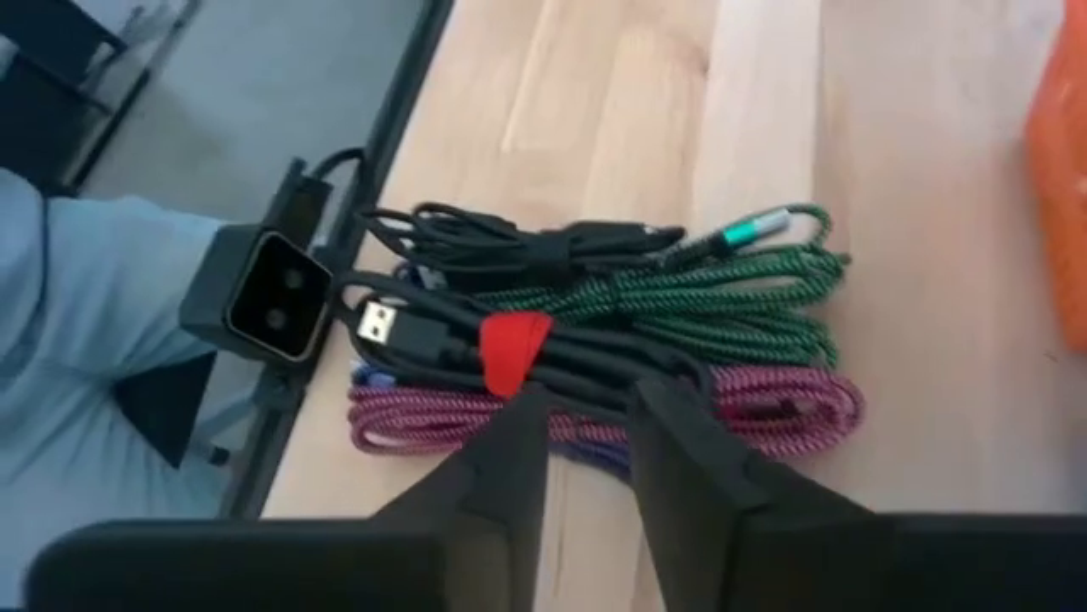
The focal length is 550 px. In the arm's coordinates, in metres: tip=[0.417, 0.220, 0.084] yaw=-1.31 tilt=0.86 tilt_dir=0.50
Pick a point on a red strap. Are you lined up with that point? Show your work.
Red strap: pixel (512, 330)
Going straight down, the gripper lands at: (641, 480)
Offset right in the picture ≈ -0.030 m
Offset up in the picture ≈ 0.036 m
Picture right, in the arm's axes = (cos(yaw), sin(yaw)) = (cos(-1.31), sin(-1.31)) = (0.258, -0.966)
Picture up, in the arm's axes = (-sin(yaw), cos(yaw)) = (0.966, 0.258)
Move = offset right * picture right + offset up * picture up = -0.030 * (0.258, -0.966) + 0.036 * (0.966, 0.258) = (0.027, 0.038) m
Target = tip + move = (0.417, 0.220) + (0.027, 0.038) = (0.444, 0.258) m
Length of the move = sqrt(0.027^2 + 0.038^2) = 0.047 m
Lined up (within 0.02 m)? 0.047 >= 0.02, so no
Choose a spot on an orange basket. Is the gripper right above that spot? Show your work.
Orange basket: pixel (1058, 111)
Going straight down, the gripper lands at: (641, 480)
Offset right in the picture ≈ 0.141 m
Offset up in the picture ≈ 0.100 m
Picture right, in the arm's axes = (cos(yaw), sin(yaw)) = (cos(-1.31), sin(-1.31)) = (0.258, -0.966)
Picture up, in the arm's axes = (-sin(yaw), cos(yaw)) = (0.966, 0.258)
Move = offset right * picture right + offset up * picture up = 0.141 * (0.258, -0.966) + 0.100 * (0.966, 0.258) = (0.133, -0.110) m
Target = tip + move = (0.417, 0.220) + (0.133, -0.110) = (0.550, 0.110) m
Length of the move = sqrt(0.133^2 + (-0.110)^2) = 0.173 m
Lined up (within 0.02 m)? 0.173 >= 0.02, so no
